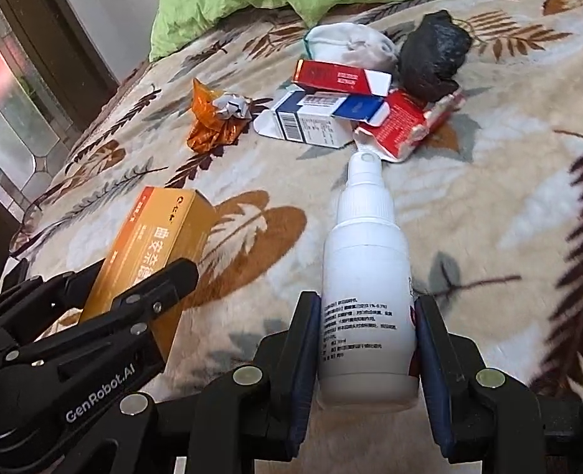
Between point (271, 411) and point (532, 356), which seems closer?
point (271, 411)

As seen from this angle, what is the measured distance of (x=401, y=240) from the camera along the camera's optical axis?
0.409 ft

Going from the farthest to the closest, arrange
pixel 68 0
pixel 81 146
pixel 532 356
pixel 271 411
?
1. pixel 68 0
2. pixel 81 146
3. pixel 532 356
4. pixel 271 411

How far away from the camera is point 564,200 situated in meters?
0.193

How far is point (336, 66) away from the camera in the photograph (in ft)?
1.018

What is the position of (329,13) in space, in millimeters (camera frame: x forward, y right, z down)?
(571, 51, -380)

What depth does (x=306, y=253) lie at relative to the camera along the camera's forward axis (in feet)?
0.864

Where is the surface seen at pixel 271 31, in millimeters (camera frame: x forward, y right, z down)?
(598, -48, -353)

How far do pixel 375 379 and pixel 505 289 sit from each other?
123mm

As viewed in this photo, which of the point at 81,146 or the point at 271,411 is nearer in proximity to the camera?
the point at 271,411

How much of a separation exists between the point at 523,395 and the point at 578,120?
264 millimetres

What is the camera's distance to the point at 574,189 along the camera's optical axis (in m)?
0.193

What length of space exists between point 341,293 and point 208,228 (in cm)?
12.2

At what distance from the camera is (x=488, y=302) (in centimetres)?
18.1

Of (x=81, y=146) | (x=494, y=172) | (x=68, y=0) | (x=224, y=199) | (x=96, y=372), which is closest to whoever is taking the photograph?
(x=96, y=372)

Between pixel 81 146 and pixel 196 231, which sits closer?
pixel 196 231

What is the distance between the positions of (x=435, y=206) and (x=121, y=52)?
1.294 m

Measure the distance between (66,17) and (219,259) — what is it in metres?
1.176

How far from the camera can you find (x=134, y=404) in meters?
0.076

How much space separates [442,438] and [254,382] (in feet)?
0.141

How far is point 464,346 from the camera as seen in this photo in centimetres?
8.9

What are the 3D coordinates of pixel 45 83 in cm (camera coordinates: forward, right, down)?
(91.9, -77.4, -42.8)

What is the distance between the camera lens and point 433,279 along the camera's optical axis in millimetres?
206
